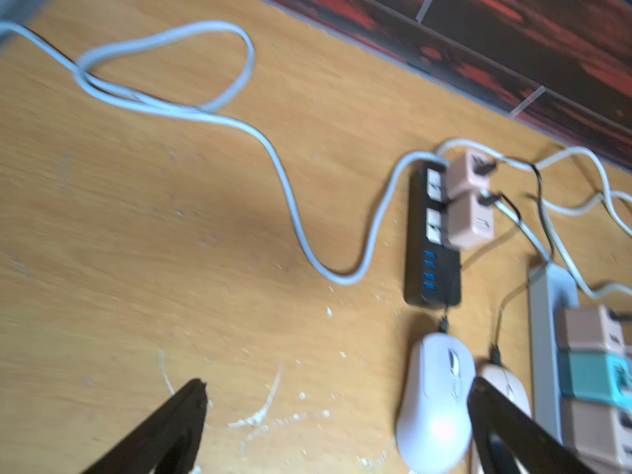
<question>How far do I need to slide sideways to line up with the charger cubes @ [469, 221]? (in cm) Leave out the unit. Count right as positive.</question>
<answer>+12.9</answer>
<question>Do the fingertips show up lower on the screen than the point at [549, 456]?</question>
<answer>no</answer>
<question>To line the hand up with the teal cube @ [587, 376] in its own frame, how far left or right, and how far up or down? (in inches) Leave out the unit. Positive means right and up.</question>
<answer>+9.4, -5.2</answer>
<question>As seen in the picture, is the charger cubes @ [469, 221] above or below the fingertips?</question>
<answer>above</answer>
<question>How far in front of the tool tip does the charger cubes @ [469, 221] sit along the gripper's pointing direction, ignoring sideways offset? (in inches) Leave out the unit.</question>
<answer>6.6</answer>
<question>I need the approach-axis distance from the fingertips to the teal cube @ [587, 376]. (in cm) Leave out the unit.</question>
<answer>10.5</answer>
